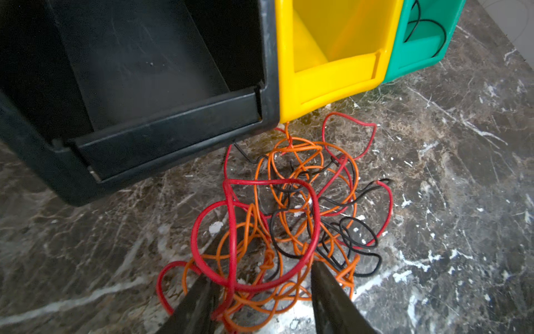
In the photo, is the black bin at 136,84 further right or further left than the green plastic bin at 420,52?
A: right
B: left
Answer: B
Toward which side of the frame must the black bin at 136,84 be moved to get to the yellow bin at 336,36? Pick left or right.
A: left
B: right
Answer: B
